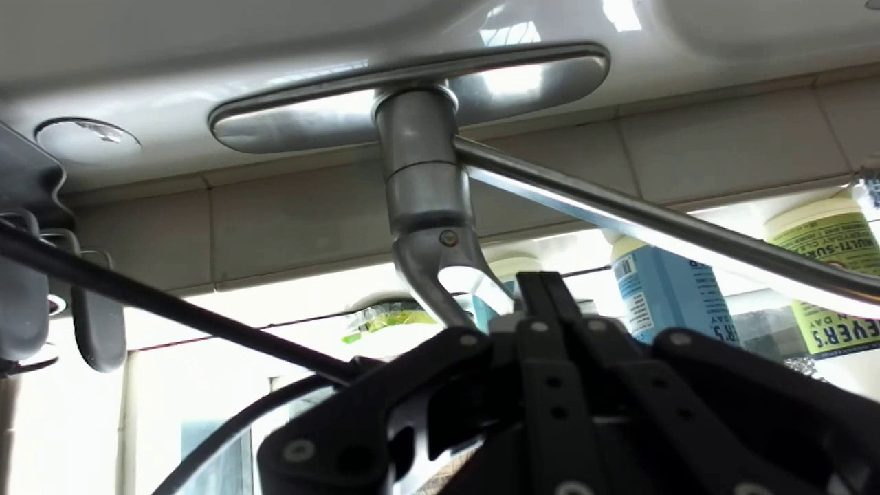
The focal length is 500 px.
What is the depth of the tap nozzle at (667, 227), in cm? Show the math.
Actual span: about 2.0 cm
Edge pixels: (661, 247), (673, 210)
Span in pixels = sqrt((673 - 661)^2 + (247 - 210)^2) = 39 px
Distance from the camera = focal length * actual span / span in pixels = 500 * 2.0 / 39 = 25.6 cm
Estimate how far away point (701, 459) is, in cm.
7.5
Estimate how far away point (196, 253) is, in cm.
35.6
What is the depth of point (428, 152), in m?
0.279
